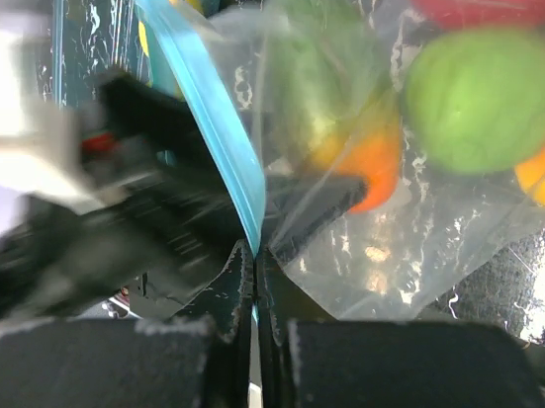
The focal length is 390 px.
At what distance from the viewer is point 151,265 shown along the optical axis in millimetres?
185

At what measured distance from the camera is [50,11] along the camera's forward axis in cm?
63.8

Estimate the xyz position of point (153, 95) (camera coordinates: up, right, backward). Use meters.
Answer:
(0.057, -0.063, -0.201)

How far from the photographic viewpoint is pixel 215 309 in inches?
3.28

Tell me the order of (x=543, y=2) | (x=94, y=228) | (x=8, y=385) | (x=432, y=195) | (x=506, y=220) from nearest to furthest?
1. (x=8, y=385)
2. (x=94, y=228)
3. (x=543, y=2)
4. (x=506, y=220)
5. (x=432, y=195)

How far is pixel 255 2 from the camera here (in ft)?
1.22

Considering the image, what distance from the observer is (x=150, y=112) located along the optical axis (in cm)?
20.4

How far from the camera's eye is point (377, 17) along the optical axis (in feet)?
0.99

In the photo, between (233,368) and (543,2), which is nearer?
(233,368)

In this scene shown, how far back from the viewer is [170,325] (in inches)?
1.34

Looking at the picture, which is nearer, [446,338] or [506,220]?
[446,338]

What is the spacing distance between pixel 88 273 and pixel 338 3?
278 millimetres

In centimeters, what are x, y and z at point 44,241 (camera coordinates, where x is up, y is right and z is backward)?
(-1.8, -11.1, -18.3)

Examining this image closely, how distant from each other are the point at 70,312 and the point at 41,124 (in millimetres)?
103

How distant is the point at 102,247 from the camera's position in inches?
7.18

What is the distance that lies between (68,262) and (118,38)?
0.44m

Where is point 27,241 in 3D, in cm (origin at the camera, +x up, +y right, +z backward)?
(-1.8, -11.9, -18.2)

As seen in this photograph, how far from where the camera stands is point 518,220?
0.27 m

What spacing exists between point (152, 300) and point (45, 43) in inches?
19.57

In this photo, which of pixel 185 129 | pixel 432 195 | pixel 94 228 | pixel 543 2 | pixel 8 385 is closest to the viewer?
pixel 8 385

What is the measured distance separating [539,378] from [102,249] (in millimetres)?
309

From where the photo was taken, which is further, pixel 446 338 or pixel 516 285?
pixel 516 285

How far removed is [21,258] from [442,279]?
28.5 cm
